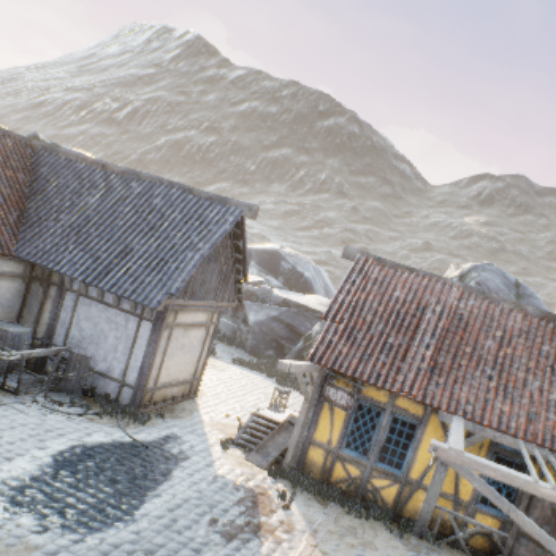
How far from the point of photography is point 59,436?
36.6 ft

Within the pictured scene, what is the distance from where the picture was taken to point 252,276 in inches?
1326

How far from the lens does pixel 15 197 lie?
49.7ft

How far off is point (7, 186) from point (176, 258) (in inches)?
211

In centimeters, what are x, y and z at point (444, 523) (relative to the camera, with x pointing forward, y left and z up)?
(1072, -380, -563)

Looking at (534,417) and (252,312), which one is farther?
(252,312)

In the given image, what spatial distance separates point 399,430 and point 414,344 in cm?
208

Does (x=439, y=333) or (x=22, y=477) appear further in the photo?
(x=439, y=333)

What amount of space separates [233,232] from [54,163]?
5853 mm

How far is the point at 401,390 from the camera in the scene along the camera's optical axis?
35.7ft

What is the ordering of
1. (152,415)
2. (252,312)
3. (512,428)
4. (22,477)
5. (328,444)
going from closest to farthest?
(22,477) → (512,428) → (328,444) → (152,415) → (252,312)

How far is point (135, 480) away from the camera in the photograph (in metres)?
10.1

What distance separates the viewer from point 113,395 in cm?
1372

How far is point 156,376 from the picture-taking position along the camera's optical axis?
13771 millimetres

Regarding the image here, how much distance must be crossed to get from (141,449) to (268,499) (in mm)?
3090

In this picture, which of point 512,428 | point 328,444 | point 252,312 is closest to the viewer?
point 512,428

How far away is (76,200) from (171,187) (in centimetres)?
262

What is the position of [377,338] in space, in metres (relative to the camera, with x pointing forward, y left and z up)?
(12.06, -2.47, -1.51)

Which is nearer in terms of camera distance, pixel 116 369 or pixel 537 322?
pixel 537 322

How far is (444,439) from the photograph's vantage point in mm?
10874

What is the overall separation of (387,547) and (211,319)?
8.28 meters

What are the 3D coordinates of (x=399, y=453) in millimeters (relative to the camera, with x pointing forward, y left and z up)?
(11213, -2853, -4122)

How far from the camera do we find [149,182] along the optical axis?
50.7ft
